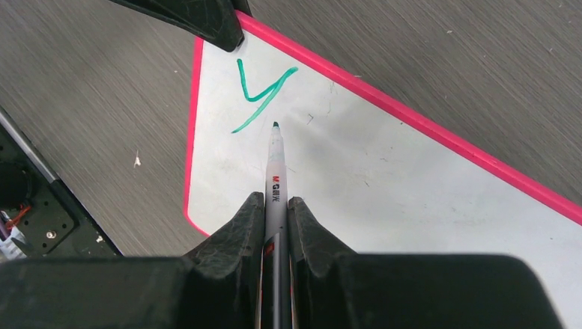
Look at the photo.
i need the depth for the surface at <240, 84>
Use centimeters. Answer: 20.0 cm
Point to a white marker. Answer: <275, 161>
